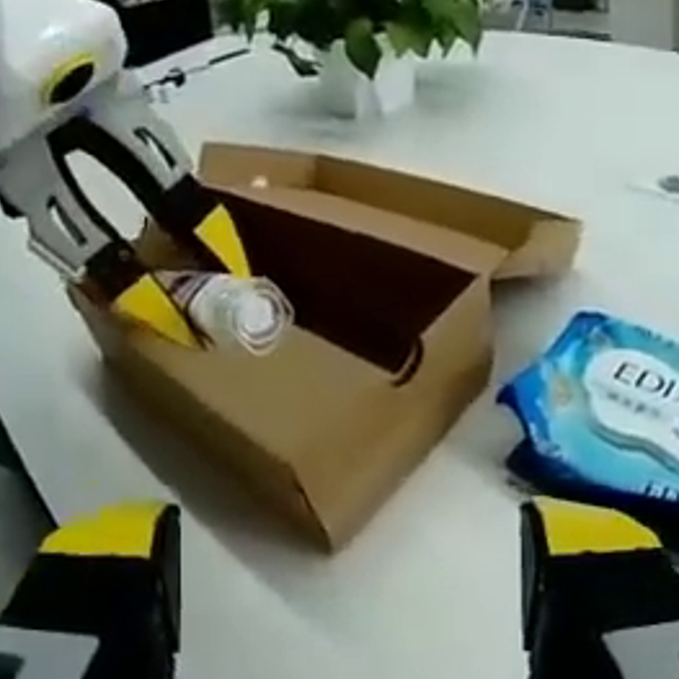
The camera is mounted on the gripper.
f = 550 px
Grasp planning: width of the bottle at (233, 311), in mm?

32

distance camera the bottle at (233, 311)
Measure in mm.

221

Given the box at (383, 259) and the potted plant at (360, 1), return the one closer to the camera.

box

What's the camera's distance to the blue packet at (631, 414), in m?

0.251

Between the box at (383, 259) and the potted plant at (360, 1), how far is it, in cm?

45.4

